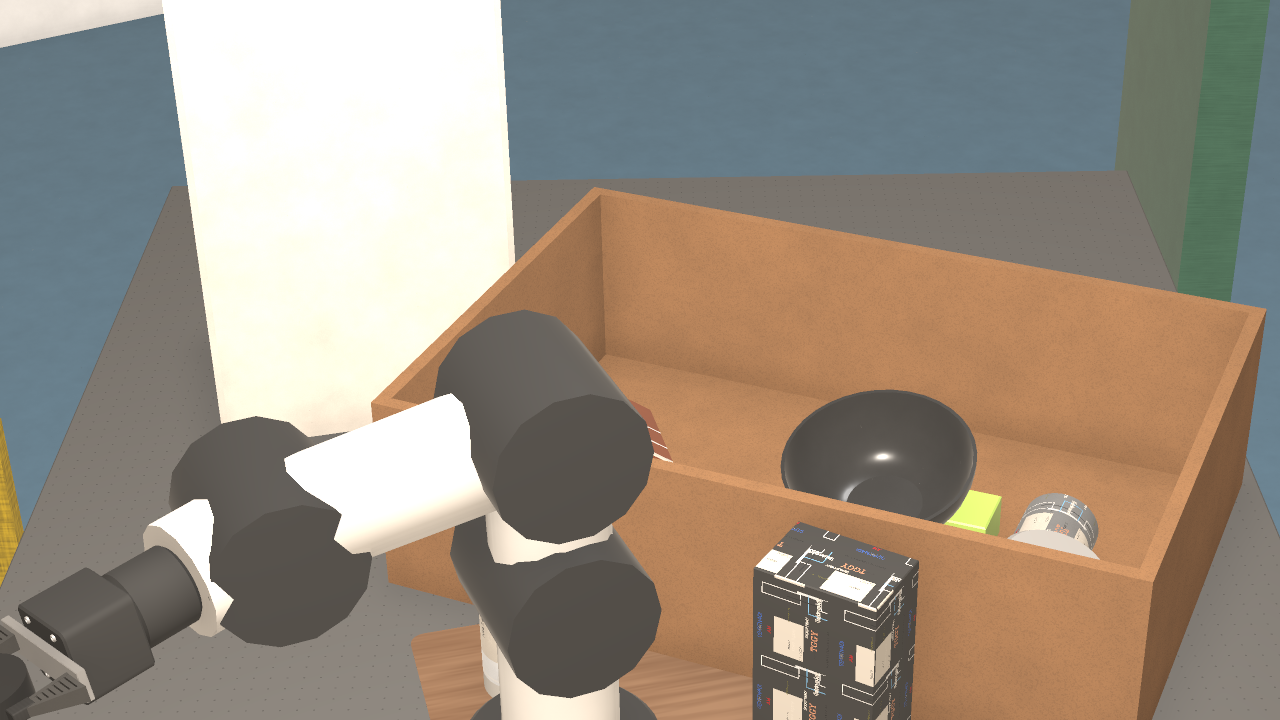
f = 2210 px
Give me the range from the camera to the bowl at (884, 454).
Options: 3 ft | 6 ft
6 ft
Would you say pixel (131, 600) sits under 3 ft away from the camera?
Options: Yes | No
No
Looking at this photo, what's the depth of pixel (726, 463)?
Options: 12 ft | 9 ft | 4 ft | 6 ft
6 ft
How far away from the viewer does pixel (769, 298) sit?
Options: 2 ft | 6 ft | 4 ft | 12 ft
6 ft
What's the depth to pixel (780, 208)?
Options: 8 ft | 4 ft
8 ft
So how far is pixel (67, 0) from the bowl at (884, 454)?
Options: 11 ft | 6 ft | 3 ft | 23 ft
11 ft
